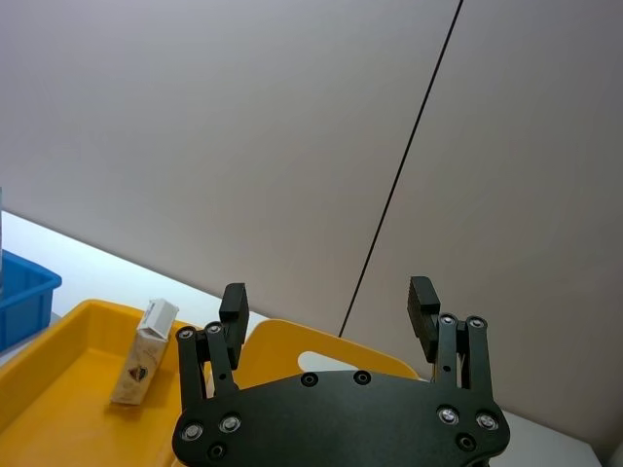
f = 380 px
**Question:** From the camera, how far is pixel <94, 360>?
**Answer:** ~473 mm

**Question:** How distant is pixel <355, 98> from pixel <52, 38>?
**Answer:** ~483 mm

**Question:** From this vantage point, how far off is pixel <52, 38>?
**Answer:** ~589 mm

**Question:** Give the depth of pixel <226, 191> relative to the camera.
**Answer:** ~622 mm

**Question:** Which has more distance from the camera: pixel <54, 75> or pixel <427, 93>?
**Answer:** Pixel <54, 75>

**Question:** Pixel <54, 75> to pixel <226, 191>, how far?
**Answer:** ~331 mm

